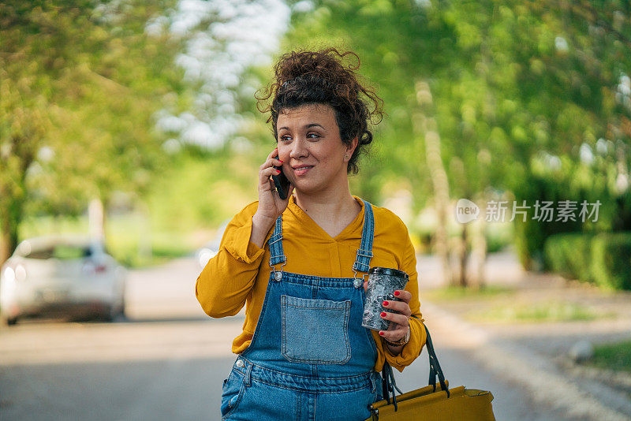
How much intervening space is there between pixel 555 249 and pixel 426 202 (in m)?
3.98

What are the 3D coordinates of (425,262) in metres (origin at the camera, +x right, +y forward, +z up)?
(5.30, 34.12, -2.49)

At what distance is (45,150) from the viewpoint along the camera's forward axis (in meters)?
15.1

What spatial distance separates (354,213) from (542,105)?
8382mm

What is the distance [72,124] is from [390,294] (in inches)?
523

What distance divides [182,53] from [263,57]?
1891 mm

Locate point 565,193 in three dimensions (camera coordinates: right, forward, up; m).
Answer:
(4.34, 12.27, 0.29)

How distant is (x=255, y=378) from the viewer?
2219 mm

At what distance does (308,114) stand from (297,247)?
43cm

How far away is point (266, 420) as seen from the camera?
86.0 inches

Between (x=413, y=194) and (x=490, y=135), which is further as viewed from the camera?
(x=413, y=194)

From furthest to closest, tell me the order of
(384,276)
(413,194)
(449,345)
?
(413,194)
(449,345)
(384,276)

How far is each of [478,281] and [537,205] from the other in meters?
3.97

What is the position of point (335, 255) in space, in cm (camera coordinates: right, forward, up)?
(6, 226, -14)

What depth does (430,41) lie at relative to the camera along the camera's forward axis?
13.3 meters

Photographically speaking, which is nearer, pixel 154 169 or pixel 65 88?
pixel 65 88

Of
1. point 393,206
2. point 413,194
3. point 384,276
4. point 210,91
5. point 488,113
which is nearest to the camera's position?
point 384,276

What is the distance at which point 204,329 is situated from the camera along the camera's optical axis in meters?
11.9

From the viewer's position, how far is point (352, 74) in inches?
95.9

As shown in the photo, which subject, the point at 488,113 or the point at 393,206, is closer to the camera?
the point at 488,113

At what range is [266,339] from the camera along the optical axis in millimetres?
2221

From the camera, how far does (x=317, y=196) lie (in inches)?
93.4

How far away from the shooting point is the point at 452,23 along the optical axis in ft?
40.8
